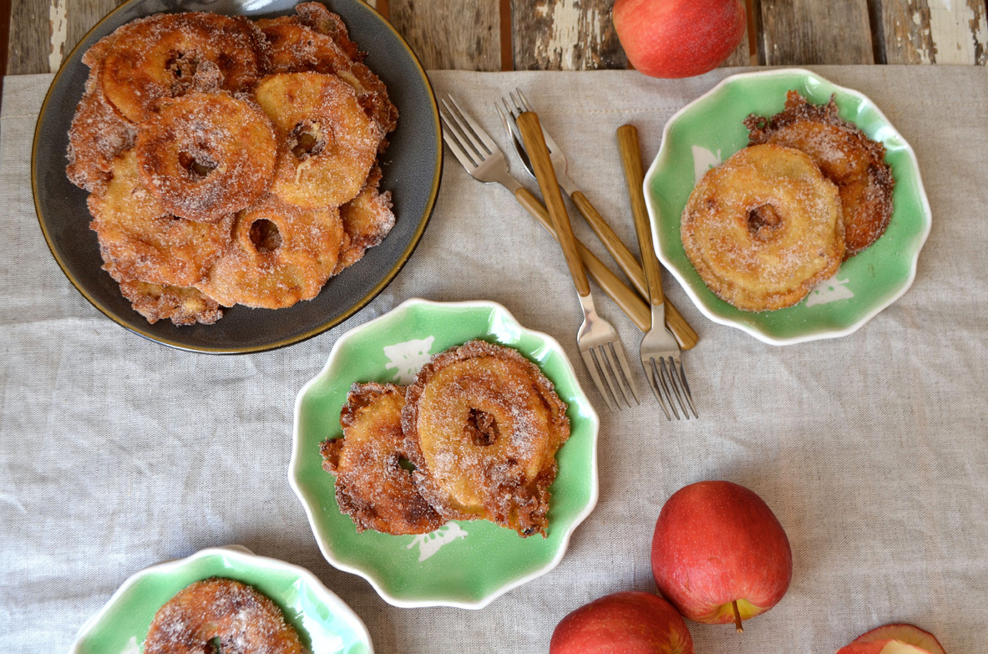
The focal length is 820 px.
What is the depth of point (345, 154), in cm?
39.9
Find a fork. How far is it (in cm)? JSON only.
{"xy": [592, 327], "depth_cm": 44.3}
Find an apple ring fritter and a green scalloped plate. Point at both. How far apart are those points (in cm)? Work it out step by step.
Apple ring fritter: pixel (484, 436), depth ≈ 42.5 cm
Green scalloped plate: pixel (454, 542), depth ≈ 42.8 cm
Difference across the image ≈ 5.8 cm
Depth difference = 42.8 - 42.5 = 0.3 cm
Total distance = sqrt(difference across the image^2 + depth difference^2) = sqrt(5.8^2 + 0.3^2) = 5.8 cm
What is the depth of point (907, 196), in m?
0.44
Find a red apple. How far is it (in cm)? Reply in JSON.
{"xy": [719, 552], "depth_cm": 39.9}
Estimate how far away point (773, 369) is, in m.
0.45
